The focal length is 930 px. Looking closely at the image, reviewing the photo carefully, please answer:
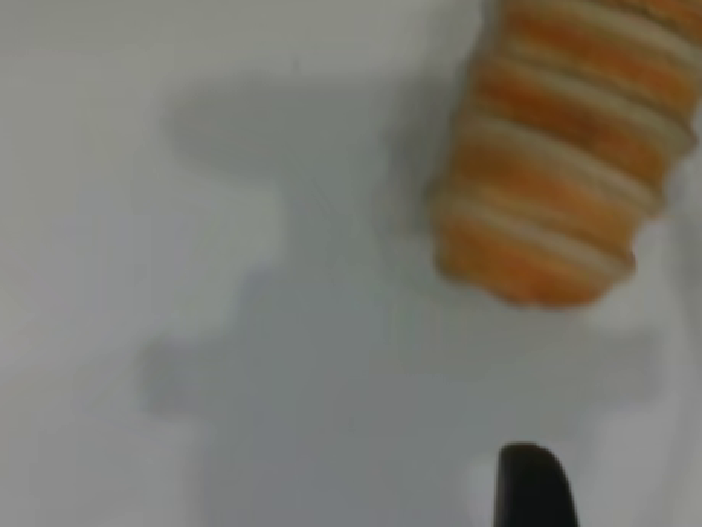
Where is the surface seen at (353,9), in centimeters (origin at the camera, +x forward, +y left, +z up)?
(28.6, -0.1, 7.6)

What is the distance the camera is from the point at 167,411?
0.29 metres

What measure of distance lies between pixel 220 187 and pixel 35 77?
6.3 cm

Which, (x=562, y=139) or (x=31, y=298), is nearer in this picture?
(x=562, y=139)

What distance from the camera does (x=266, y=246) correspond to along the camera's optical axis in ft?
0.95

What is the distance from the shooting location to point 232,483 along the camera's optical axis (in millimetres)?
294

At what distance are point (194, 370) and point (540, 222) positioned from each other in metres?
0.12

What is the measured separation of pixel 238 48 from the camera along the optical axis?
28.7 centimetres

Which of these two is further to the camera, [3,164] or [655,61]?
[3,164]

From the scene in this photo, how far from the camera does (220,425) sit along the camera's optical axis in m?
0.29

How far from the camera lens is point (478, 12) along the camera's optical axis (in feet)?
0.94

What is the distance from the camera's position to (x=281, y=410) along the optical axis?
0.959 ft

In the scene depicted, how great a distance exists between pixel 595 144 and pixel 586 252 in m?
0.03

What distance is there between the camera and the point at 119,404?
0.961 ft

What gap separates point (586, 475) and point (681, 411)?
0.04 meters

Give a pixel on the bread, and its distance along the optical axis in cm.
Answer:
[598,122], 24.6 cm

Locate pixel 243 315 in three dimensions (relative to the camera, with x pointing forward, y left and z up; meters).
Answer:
(0.291, 0.033, -0.016)
